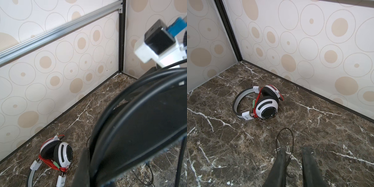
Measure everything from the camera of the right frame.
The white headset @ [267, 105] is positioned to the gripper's left.
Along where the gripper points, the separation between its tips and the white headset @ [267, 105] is 301mm.
